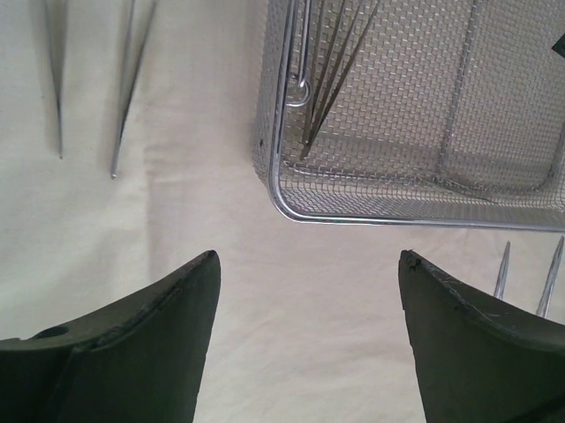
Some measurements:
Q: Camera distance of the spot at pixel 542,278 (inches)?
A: 16.4
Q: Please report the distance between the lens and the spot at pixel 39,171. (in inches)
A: 9.2
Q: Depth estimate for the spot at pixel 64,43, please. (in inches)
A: 8.7
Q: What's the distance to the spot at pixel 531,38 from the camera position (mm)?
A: 319
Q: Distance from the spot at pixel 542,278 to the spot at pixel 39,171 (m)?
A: 0.492
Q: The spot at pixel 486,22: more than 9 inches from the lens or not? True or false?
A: True.
